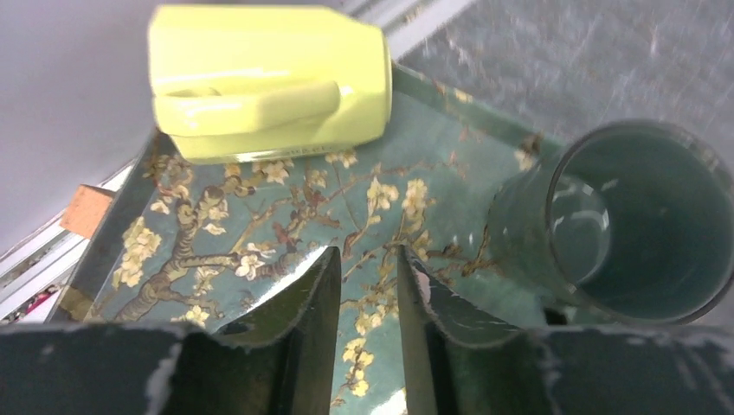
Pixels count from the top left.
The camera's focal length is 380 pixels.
Query: If you flipped this picture across its vertical axis, on which side of the yellow mug @ (271,73) would the green mug @ (613,218) be: left or right?
Result: left
Query: Suppose the green mug @ (613,218) is pushed on its right side, camera view. Does it slide toward the handle @ (220,114)?
Result: yes
Query: If the photo were rotated a quarter turn clockwise, would the handle @ (220,114) end up nearer the bottom or top?
Result: top
